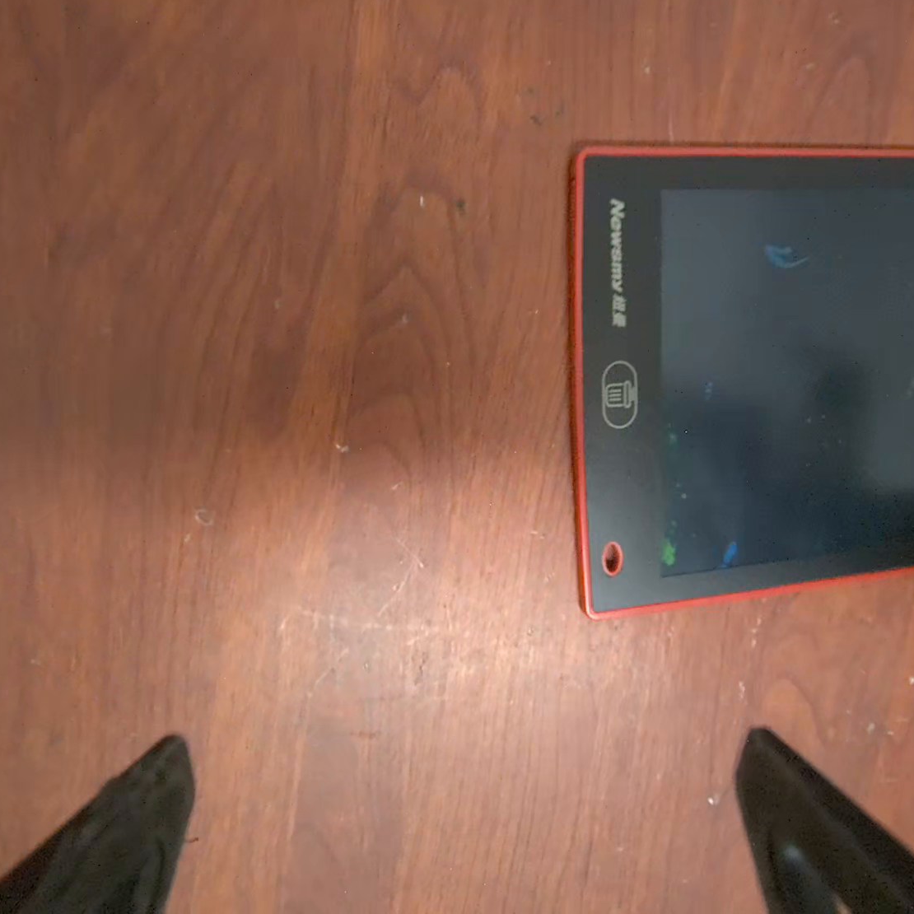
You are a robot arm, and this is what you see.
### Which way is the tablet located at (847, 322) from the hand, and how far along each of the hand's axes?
right: 0.131 m; up: 0.033 m; forward: 0.126 m

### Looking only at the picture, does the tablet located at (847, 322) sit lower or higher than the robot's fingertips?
higher

